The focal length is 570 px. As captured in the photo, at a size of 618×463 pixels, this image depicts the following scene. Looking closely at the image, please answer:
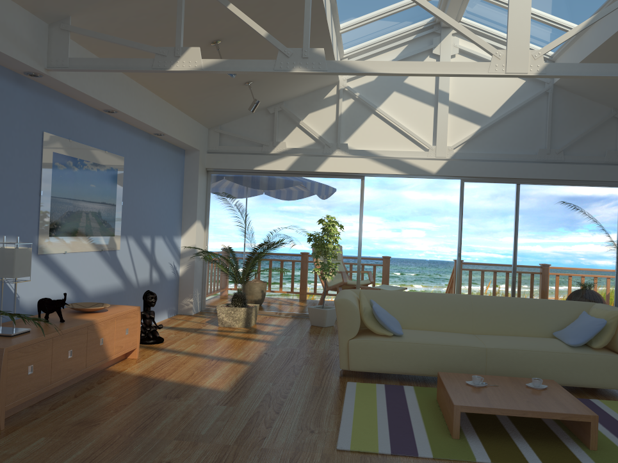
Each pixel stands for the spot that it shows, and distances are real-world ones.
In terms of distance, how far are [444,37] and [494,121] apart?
131 centimetres

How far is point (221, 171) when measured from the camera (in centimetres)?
795

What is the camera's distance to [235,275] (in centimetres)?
703

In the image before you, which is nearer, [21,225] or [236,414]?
[236,414]

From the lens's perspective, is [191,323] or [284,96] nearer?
[191,323]

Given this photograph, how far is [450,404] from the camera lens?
3.42 meters

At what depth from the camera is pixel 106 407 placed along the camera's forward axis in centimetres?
361

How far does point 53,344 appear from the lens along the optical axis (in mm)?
3621

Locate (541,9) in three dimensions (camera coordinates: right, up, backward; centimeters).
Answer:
(261, 249, -637)

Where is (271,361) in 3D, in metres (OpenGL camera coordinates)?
(-0.33, -1.17, -5.09)

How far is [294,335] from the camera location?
6395 millimetres

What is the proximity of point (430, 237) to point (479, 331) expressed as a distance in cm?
915

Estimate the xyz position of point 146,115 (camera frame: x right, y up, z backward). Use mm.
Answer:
(-1651, 1176, -5759)

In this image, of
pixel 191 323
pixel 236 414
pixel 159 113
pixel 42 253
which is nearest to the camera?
pixel 236 414

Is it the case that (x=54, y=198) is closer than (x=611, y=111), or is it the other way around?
(x=54, y=198)

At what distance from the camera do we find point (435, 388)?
4375 millimetres

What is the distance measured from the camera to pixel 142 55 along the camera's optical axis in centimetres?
496

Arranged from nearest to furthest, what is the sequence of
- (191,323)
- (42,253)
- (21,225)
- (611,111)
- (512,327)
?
(21,225), (42,253), (512,327), (191,323), (611,111)

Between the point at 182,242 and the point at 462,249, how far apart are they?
3722 mm

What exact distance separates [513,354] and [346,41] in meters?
4.55

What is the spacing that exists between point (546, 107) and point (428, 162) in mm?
1701

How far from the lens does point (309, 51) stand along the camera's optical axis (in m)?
3.79

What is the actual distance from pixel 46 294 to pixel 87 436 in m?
1.72
